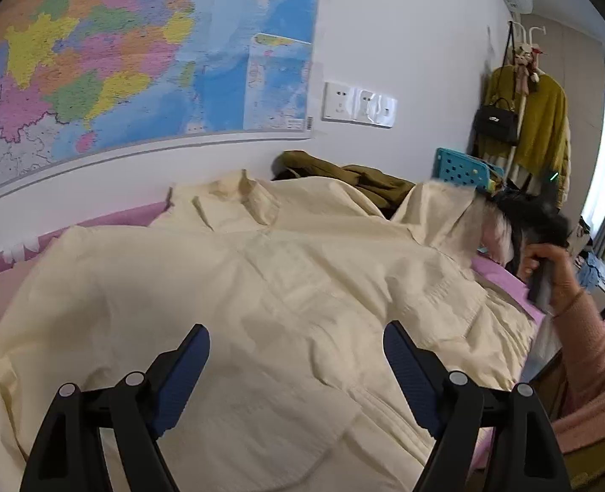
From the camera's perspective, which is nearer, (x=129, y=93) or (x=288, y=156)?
(x=129, y=93)

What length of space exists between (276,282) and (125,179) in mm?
299

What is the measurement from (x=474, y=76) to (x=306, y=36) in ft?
3.126

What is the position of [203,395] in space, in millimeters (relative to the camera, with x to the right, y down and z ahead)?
(-76, 116, 168)

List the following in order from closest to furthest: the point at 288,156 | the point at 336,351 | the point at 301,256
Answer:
the point at 336,351, the point at 301,256, the point at 288,156

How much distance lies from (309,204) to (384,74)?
442mm

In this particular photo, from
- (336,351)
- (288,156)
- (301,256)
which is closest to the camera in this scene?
(336,351)

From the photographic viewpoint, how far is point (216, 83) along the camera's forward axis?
1.176 ft

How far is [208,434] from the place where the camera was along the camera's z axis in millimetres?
135

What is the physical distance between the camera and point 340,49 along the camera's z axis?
0.447 meters

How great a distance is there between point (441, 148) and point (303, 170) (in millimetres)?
682

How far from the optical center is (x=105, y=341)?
15.6 centimetres

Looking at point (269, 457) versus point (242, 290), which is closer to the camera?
point (269, 457)

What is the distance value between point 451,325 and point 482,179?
2.452 ft

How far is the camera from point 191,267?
0.275m

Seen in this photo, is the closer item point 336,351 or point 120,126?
point 336,351

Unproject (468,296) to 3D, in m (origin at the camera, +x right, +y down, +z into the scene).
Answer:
(0.217, 0.063, 0.287)

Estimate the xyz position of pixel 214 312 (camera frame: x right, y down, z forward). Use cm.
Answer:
(-9.0, 6.8, 25.1)

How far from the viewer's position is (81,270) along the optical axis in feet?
0.591

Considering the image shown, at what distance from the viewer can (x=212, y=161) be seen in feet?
1.396

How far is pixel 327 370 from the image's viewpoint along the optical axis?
0.208 metres

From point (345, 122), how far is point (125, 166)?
469 mm

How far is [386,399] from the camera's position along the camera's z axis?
0.185m
